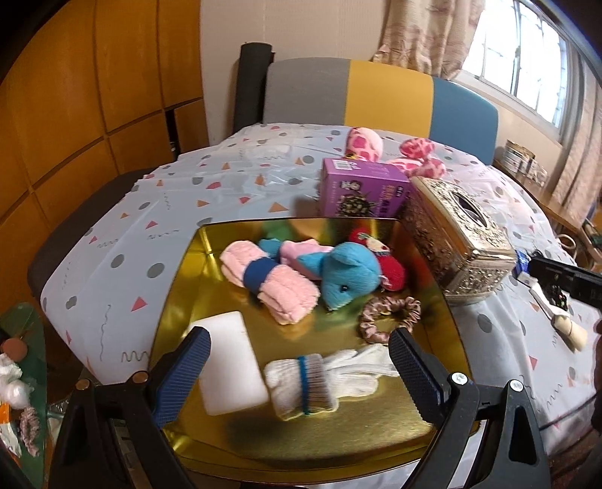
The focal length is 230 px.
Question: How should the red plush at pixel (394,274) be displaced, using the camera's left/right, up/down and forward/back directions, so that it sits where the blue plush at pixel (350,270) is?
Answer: 64 mm to the left / 6 mm up / 38 mm back

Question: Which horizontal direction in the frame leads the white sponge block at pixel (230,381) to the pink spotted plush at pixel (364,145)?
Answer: Right

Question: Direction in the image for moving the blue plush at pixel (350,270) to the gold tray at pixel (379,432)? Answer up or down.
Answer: Down

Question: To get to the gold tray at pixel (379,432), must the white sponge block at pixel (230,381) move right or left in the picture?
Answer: Right

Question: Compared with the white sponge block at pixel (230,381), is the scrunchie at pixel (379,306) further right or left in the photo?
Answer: Right

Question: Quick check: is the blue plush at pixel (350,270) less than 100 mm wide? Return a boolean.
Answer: True

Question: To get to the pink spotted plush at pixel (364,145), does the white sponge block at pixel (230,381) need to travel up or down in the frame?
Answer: Up

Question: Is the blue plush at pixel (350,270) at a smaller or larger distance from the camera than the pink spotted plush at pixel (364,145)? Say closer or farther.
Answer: Closer

